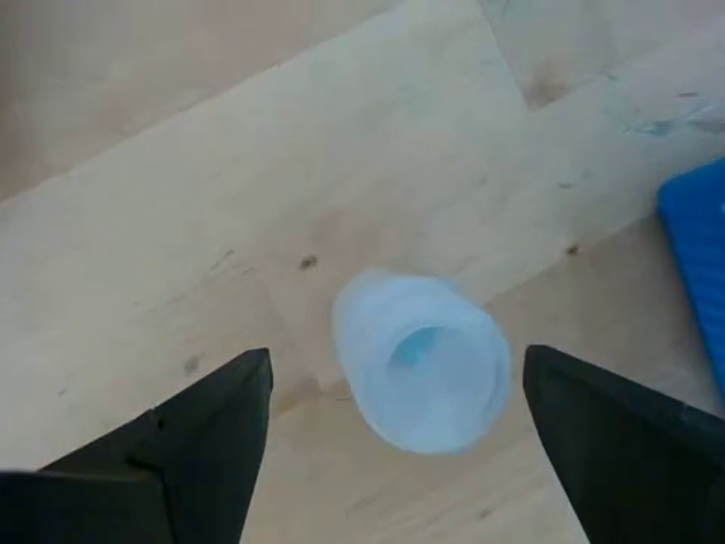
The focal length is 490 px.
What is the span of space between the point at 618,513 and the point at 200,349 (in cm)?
11.6

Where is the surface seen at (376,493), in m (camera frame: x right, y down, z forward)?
(0.005, 0.073, 0.159)

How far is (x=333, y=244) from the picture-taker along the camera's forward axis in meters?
0.151

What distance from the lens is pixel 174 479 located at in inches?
2.37

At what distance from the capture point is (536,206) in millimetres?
159

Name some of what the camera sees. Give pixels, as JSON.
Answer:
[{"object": "tiny white bottle", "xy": [422, 364]}]

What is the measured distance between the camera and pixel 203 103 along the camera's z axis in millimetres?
143

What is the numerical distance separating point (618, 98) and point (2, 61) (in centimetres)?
18.6

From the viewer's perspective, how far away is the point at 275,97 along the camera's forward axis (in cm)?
14.6

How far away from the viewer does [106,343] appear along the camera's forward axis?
0.145 meters

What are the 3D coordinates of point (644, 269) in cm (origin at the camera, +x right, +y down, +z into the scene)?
(9.5, -0.1, 16.6)

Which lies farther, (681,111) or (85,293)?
(681,111)

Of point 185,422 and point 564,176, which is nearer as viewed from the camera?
point 185,422

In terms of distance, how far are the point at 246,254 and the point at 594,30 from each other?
0.131 meters

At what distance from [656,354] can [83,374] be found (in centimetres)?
18.7

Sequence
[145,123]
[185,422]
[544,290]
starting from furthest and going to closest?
[544,290] > [145,123] > [185,422]

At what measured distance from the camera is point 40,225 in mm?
140

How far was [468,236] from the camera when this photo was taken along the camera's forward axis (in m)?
0.157
